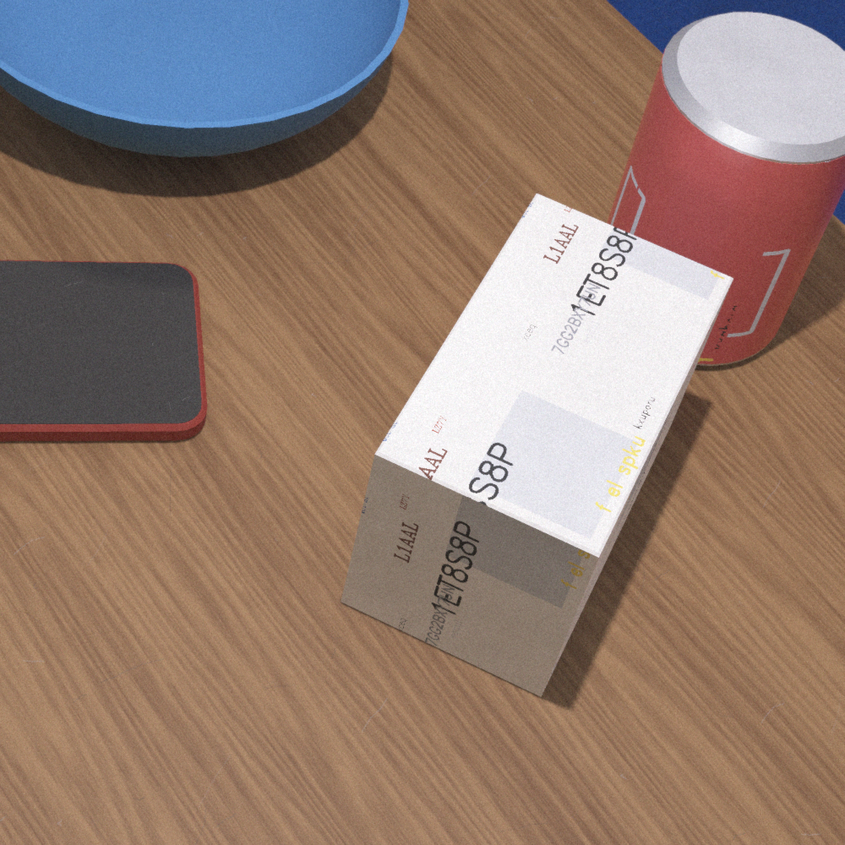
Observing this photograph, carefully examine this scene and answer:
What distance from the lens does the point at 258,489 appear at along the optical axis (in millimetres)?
606

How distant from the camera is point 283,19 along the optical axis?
2.448 feet

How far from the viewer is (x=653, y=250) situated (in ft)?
1.94

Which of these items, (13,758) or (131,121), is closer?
(13,758)

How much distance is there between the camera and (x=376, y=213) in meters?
0.70

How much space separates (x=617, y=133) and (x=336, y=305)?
15.9 cm

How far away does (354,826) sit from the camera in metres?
0.54

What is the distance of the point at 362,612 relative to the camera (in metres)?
0.58

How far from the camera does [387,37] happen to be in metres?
0.70

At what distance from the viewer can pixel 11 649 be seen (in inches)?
21.79

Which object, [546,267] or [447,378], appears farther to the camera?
[546,267]

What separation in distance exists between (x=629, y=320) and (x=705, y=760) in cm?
13.9

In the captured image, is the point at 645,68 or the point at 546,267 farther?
the point at 645,68

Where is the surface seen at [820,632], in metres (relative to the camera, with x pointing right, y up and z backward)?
(0.132, -0.070, -0.606)

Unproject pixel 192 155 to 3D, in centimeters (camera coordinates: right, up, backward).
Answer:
(-8.4, 9.7, -66.4)

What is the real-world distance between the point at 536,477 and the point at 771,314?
169 millimetres

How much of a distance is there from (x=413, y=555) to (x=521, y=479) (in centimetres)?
4.6
